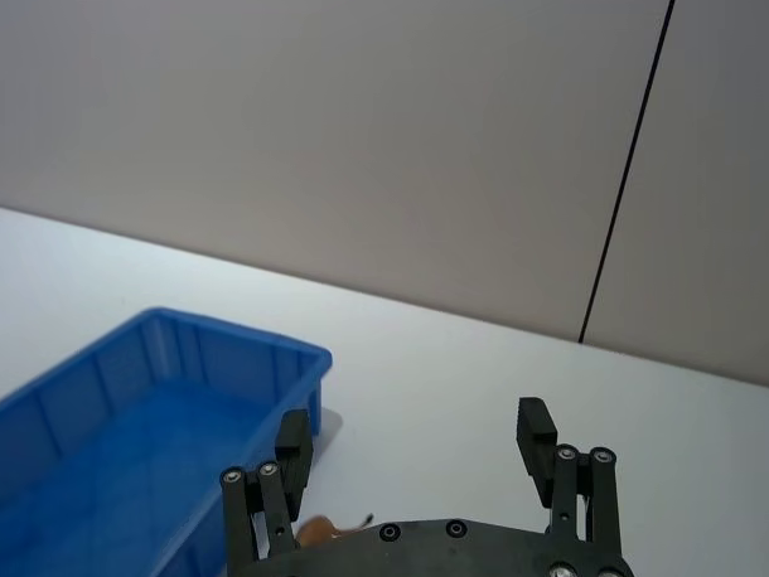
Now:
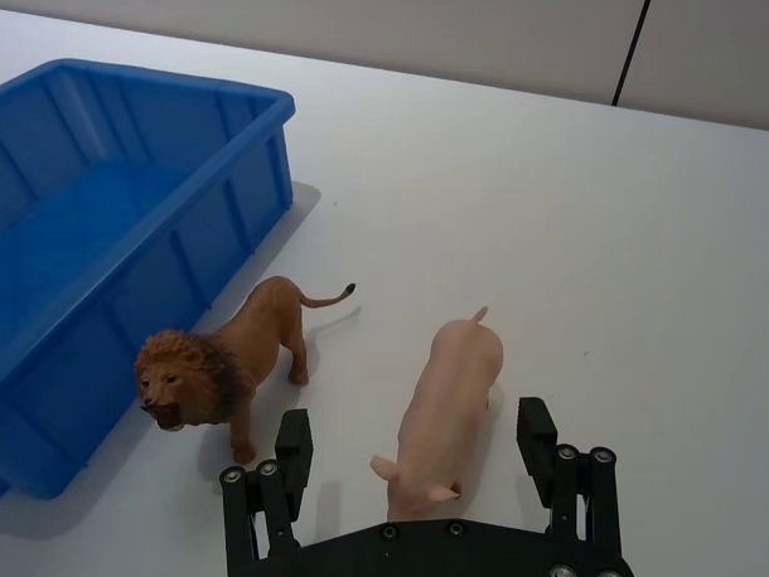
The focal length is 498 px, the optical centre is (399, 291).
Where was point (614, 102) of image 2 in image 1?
[581, 339]
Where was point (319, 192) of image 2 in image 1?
[341, 418]
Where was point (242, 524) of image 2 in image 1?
on the gripper
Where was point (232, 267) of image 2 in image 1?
hidden
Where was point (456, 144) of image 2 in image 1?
[454, 376]
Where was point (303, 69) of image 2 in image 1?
[329, 297]
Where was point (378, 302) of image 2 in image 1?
hidden
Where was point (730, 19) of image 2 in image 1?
[661, 291]
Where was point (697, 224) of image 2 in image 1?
[649, 462]
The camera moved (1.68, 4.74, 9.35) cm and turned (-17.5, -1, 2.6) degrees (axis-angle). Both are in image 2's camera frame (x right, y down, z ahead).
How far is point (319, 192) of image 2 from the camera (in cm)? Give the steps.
Same point in image 1: (341, 418)
Lens distortion: small
Without the rotation = (341, 418) rotated by (17.5, 1, -2.6) degrees = (354, 265)
Disparity in y = 265 - 192 = 73 px
Pixels from centre = 265 - 291 = -26 px
Depth = (focal length · move down - pixels from centre · move ahead) / disparity = (498 · 4.74 - (-26) · 9.35) / 73 = (2360.52 - (-243.1)) / 73 = 2603.62 / 73 = 35.7 cm
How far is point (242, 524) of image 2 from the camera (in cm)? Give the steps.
Same point in image 1: it moves with the camera, so can't triangulate
Estimated depth ≈ 13.2 cm
